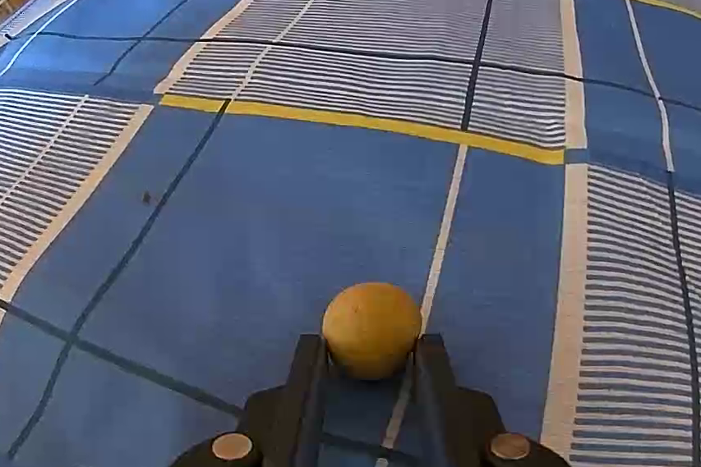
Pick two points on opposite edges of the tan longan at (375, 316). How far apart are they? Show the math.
Actual size ~ 2.4 cm
Edges: (347, 375), (391, 284)
Size in the image = sqrt((391 - 347)**2 + (375 - 284)**2) = 101 px
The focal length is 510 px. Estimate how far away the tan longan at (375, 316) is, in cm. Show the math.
Depth = focal length * actual size / size in the image = 510 * 2.4 / 101 = 12.1 cm
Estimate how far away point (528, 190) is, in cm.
15.7
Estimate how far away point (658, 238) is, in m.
0.141
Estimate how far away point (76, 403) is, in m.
0.116
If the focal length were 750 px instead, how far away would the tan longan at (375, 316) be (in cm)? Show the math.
Depth = focal length * actual size / size in the image = 750 * 2.4 / 101 = 17.8 cm
